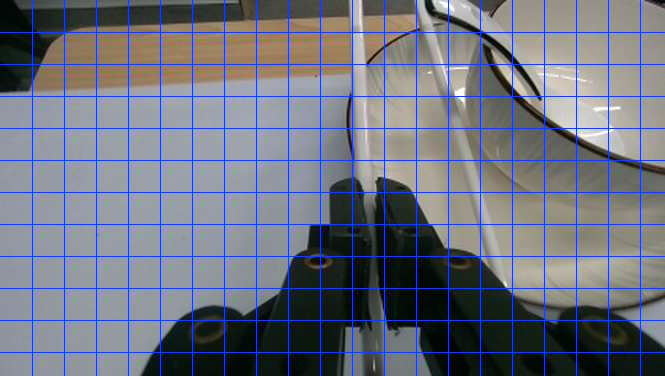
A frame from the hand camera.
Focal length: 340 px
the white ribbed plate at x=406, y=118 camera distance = 204mm
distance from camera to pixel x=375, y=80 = 196mm
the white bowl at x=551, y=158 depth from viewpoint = 128mm
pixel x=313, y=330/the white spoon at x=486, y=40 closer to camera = pixel x=313, y=330
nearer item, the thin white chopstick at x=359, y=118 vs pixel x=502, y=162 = the thin white chopstick at x=359, y=118
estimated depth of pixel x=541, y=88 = 154mm
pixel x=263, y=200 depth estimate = 182mm
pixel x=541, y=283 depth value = 151mm
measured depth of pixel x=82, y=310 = 150mm
